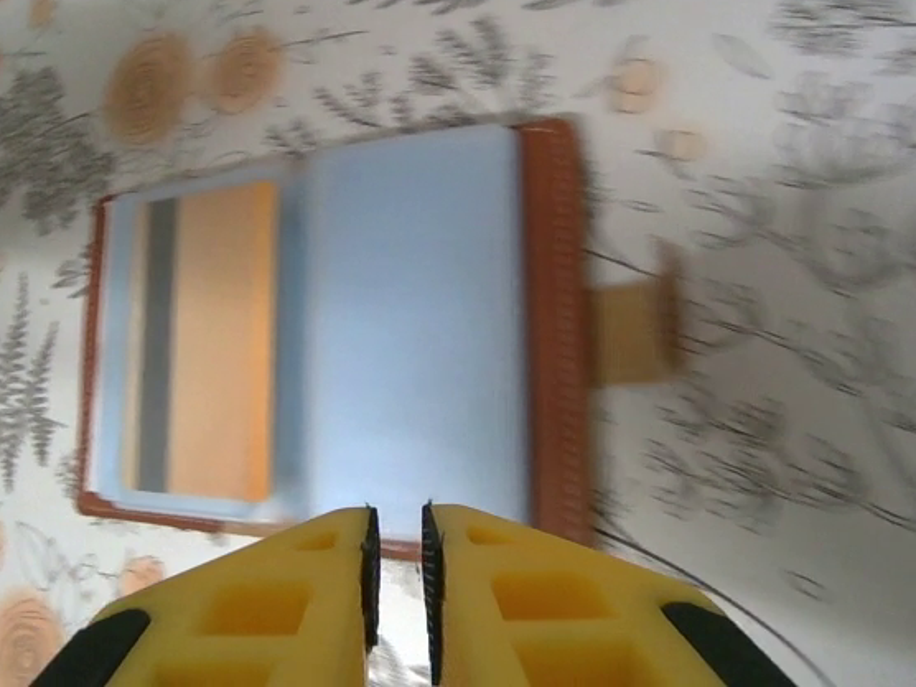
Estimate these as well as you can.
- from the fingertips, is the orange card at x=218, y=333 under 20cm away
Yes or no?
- yes
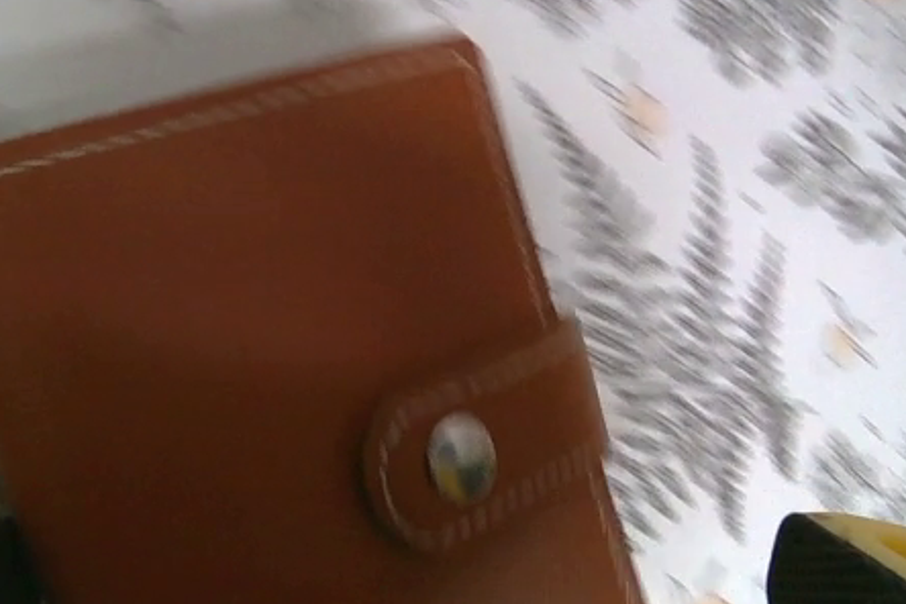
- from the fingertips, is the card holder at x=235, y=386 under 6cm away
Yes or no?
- yes
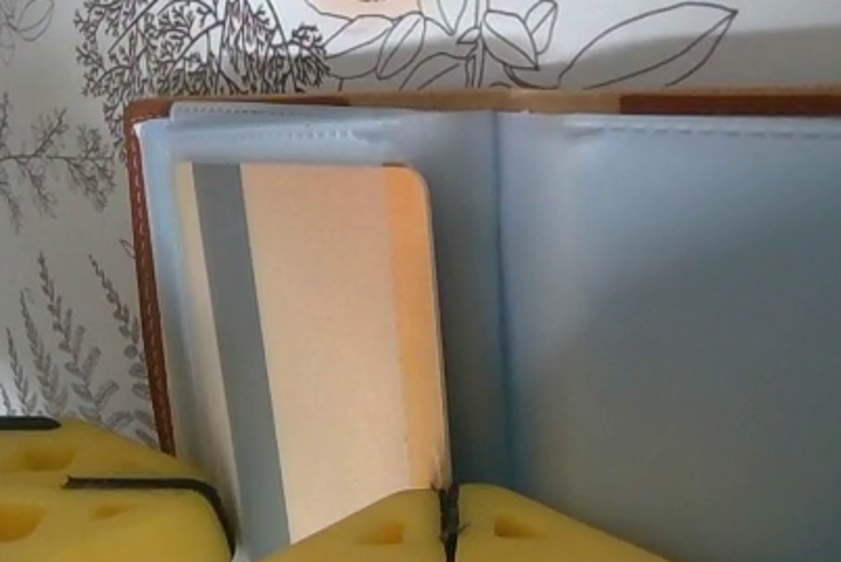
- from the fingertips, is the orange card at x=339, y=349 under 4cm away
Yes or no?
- yes
